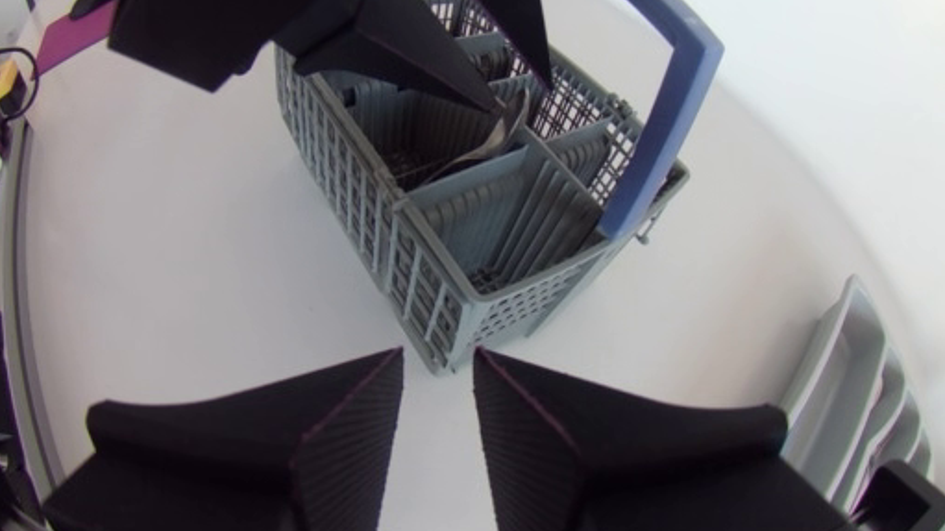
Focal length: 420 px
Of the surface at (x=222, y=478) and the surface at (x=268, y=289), the surface at (x=268, y=289) is lower.
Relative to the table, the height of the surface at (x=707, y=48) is 8 inches.
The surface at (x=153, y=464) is 8 inches above the table.
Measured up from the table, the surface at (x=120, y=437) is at 8 inches.
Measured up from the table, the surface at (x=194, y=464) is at 8 inches.
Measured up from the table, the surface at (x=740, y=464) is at 8 inches.
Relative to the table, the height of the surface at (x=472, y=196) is 4 inches.
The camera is 10 inches above the table.
